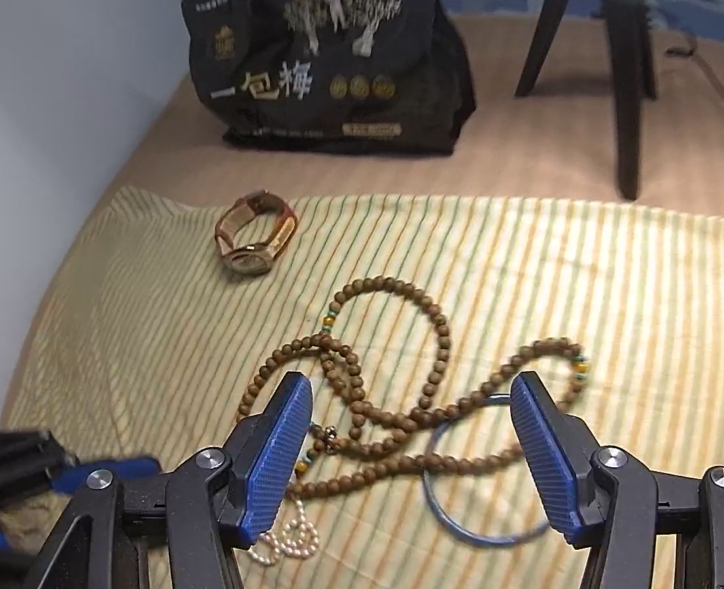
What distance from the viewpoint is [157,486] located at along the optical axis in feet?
0.243

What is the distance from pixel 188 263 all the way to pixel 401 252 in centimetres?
16.9

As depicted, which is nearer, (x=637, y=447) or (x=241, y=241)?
(x=637, y=447)

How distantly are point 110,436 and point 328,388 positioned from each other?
0.186m

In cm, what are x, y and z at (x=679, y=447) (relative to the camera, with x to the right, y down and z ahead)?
(13.6, 7.0, 12.6)

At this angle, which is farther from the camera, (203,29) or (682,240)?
(203,29)

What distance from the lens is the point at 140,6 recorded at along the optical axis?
1.248 feet

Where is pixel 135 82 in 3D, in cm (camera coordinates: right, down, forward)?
(-31.8, -27.7, 42.9)

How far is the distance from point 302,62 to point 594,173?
8.60 inches

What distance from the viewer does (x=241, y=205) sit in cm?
27.4

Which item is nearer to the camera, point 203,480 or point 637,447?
point 203,480

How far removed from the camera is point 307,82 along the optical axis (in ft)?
0.875

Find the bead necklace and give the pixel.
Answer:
[393,376]

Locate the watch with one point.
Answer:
(252, 235)

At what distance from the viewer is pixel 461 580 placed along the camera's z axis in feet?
0.454

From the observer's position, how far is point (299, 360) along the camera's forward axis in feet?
0.722

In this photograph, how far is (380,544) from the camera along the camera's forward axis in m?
0.159

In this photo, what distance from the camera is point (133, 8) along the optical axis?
0.373 m

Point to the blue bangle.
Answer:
(478,481)

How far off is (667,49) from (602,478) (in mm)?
390
